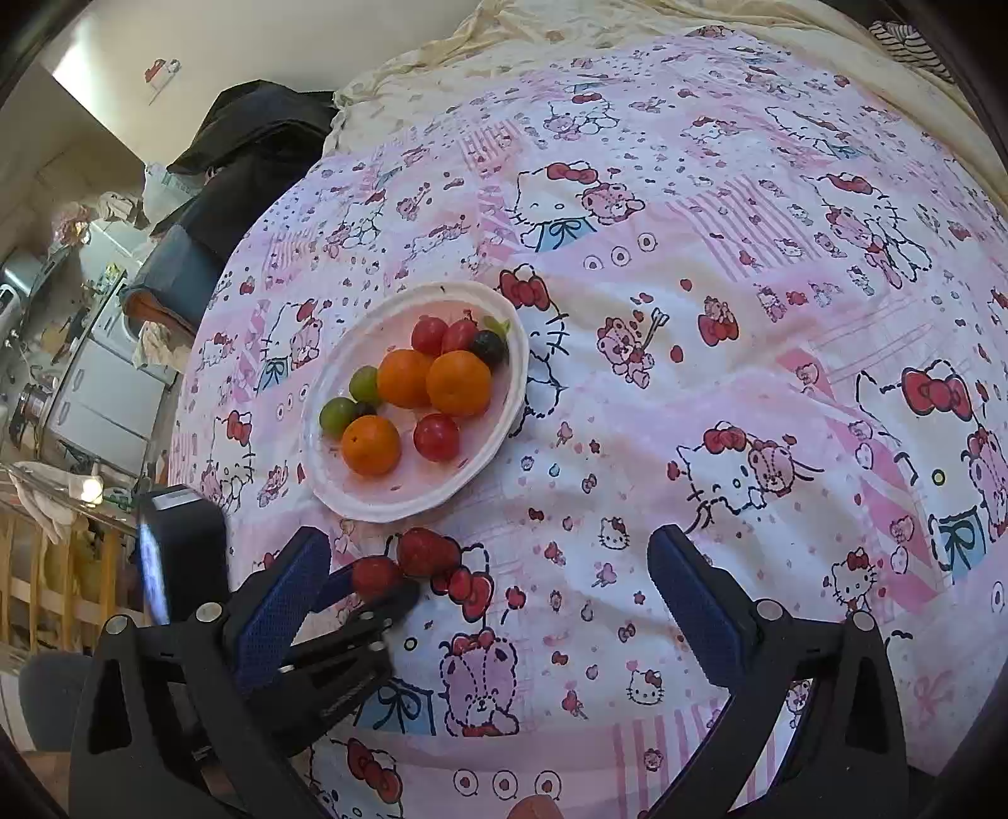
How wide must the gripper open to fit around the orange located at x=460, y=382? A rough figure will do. 43 mm
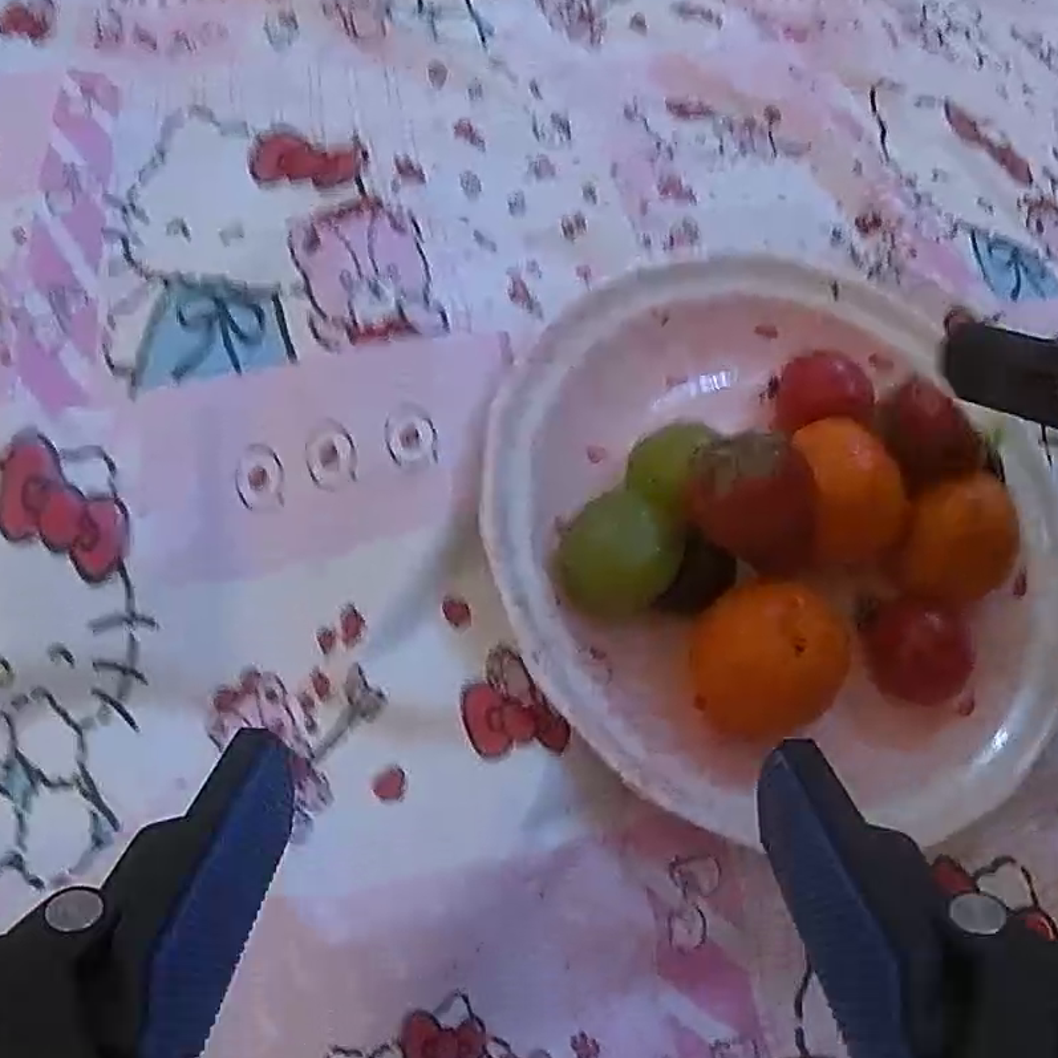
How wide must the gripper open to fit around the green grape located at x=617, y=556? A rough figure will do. 34 mm
